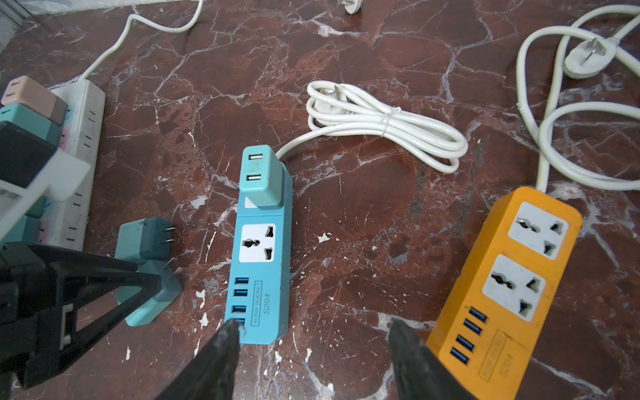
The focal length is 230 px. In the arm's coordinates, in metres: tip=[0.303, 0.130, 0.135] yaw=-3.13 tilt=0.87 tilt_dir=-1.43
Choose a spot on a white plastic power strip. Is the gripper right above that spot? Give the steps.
White plastic power strip: at (63, 221)
Going straight down, the gripper lands at: (334, 315)
Gap right in the image ~ -0.308 m
Gap up in the image ~ 0.090 m
Image right, in the arm's axes = (cos(yaw), sin(yaw)) = (cos(-3.13), sin(-3.13)) = (-1.000, -0.012)
Image up, in the arm's axes = (-sin(yaw), cos(yaw)) = (0.012, -1.000)
Move = gap right * image right + gap up * image up = -0.308 * (-1.000, -0.012) + 0.090 * (0.012, -1.000) = (0.309, -0.086) m
New position = tip + move = (0.303, 0.130) + (0.309, -0.086) = (0.612, 0.044) m
Distance to move = sqrt(0.309**2 + (-0.086)**2) = 0.321 m
Lined up (within 0.02 m)? 0.321 >= 0.02, so no
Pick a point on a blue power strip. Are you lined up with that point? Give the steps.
Blue power strip: at (261, 260)
Going straight down, the gripper lands at: (334, 315)
Gap right in the image ~ -0.063 m
Gap up in the image ~ 0.044 m
Image right, in the arm's axes = (cos(yaw), sin(yaw)) = (cos(-3.13), sin(-3.13)) = (-1.000, -0.012)
Image up, in the arm's axes = (-sin(yaw), cos(yaw)) = (0.012, -1.000)
Move = gap right * image right + gap up * image up = -0.063 * (-1.000, -0.012) + 0.044 * (0.012, -1.000) = (0.064, -0.043) m
New position = tip + move = (0.303, 0.130) + (0.064, -0.043) = (0.367, 0.087) m
Distance to move = sqrt(0.064**2 + (-0.043)**2) = 0.077 m
Lined up (within 0.02 m)? 0.077 >= 0.02, so no
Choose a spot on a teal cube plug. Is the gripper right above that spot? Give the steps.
Teal cube plug: at (261, 186)
Going straight down, the gripper lands at: (334, 315)
Gap right in the image ~ -0.051 m
Gap up in the image ~ 0.091 m
Image right, in the arm's axes = (cos(yaw), sin(yaw)) = (cos(-3.13), sin(-3.13)) = (-1.000, -0.012)
Image up, in the arm's axes = (-sin(yaw), cos(yaw)) = (0.012, -1.000)
Move = gap right * image right + gap up * image up = -0.051 * (-1.000, -0.012) + 0.091 * (0.012, -1.000) = (0.052, -0.090) m
New position = tip + move = (0.303, 0.130) + (0.052, -0.090) = (0.355, 0.040) m
Distance to move = sqrt(0.052**2 + (-0.090)**2) = 0.104 m
Lined up (within 0.02 m)? 0.104 >= 0.02, so no
